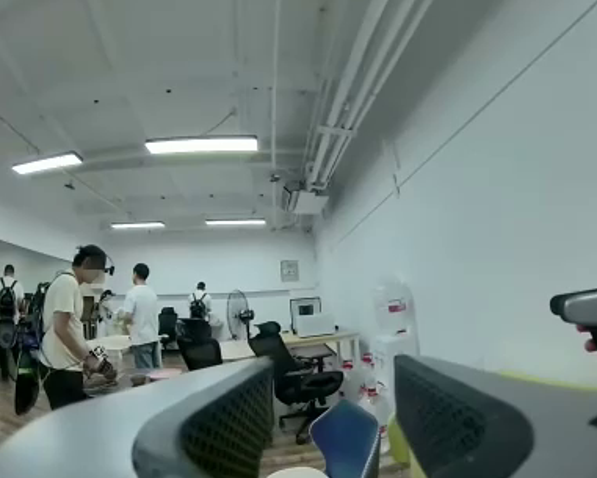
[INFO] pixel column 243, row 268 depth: 6.12m
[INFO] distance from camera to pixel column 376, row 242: 2.62m
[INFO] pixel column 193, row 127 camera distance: 3.32m
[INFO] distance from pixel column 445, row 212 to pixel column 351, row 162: 2.21m
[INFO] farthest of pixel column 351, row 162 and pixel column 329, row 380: Pixel column 351, row 162
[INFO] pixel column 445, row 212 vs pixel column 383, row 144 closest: Pixel column 445, row 212
